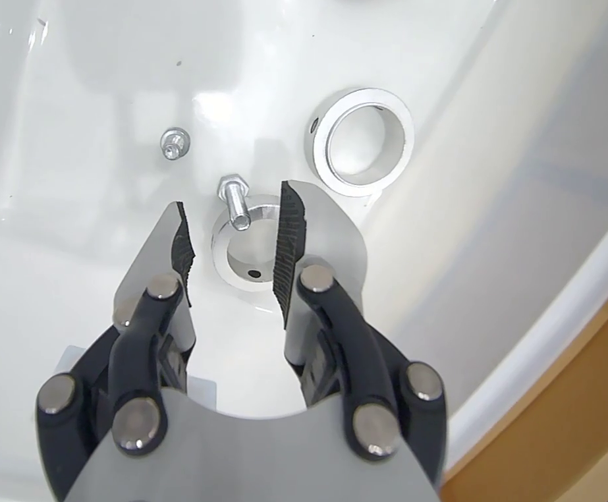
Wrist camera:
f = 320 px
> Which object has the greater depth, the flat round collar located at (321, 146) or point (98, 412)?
The flat round collar located at (321, 146)
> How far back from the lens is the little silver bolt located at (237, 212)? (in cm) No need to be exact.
About 14 cm
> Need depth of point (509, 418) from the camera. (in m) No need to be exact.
About 0.34 m
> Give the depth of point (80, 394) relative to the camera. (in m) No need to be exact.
About 0.06 m
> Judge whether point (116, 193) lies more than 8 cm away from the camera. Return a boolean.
True
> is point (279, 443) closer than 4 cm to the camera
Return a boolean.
False
